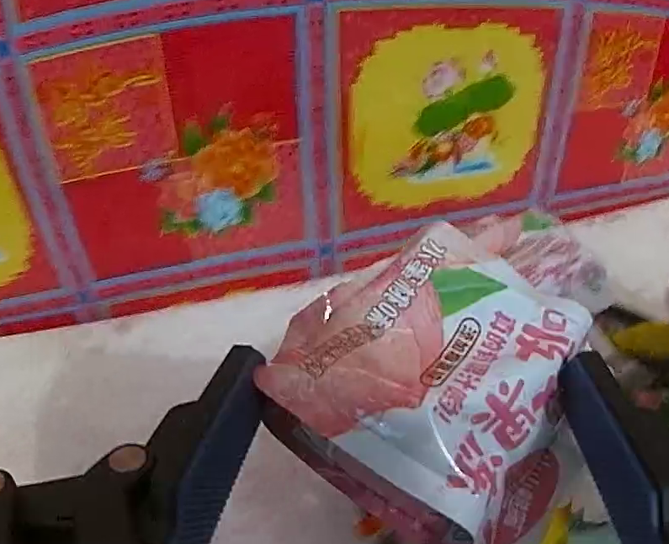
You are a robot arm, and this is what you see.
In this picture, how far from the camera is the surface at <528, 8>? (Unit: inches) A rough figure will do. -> 9 in.
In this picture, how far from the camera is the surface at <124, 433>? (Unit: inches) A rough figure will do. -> 9 in.
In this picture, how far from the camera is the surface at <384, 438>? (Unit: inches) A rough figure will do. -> 4 in.
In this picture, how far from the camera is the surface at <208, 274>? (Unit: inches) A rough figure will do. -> 12 in.
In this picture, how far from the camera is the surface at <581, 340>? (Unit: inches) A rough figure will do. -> 5 in.
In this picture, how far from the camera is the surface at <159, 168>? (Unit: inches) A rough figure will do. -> 10 in.
